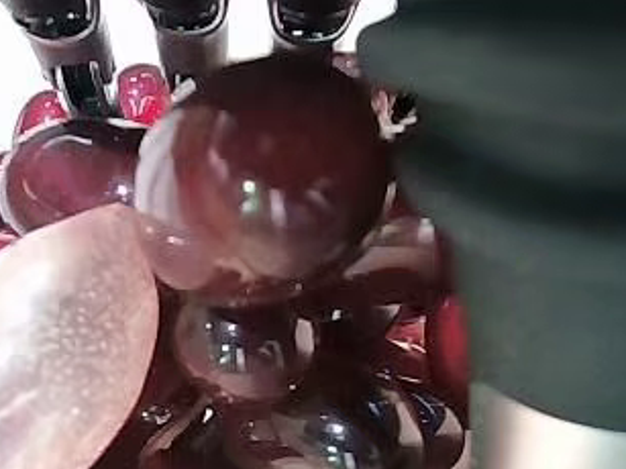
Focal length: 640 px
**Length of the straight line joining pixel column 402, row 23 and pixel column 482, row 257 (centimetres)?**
2.3 cm.

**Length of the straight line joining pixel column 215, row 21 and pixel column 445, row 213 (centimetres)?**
7.7 cm.

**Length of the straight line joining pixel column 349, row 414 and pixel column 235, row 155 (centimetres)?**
4.2 cm.

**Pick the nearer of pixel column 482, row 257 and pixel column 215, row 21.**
Pixel column 482, row 257.

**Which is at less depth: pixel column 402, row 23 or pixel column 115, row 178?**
Pixel column 402, row 23.

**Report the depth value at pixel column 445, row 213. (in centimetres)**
6.6 cm.

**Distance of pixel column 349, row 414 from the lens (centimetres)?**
9.4 cm.

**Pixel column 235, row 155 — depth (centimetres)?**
7.7 cm.

